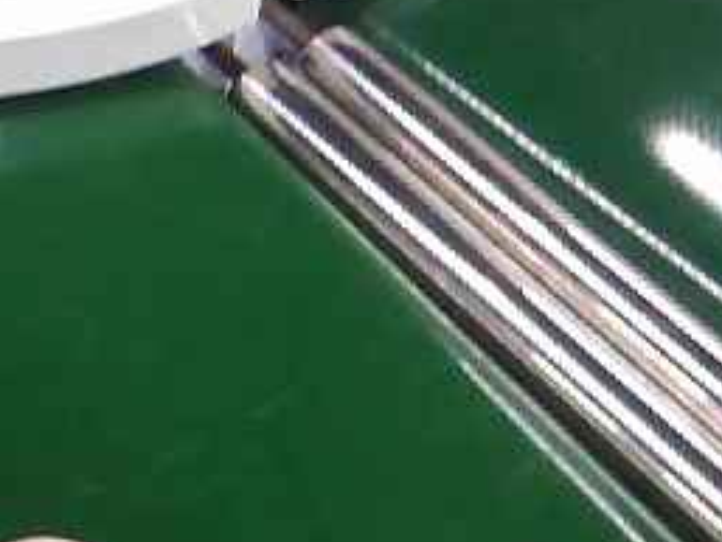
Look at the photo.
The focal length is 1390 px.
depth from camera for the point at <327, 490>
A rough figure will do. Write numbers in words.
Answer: four hundred eighty-seven millimetres
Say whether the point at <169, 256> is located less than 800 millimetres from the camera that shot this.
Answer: yes
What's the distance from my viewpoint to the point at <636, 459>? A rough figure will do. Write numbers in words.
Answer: five hundred twenty-one millimetres
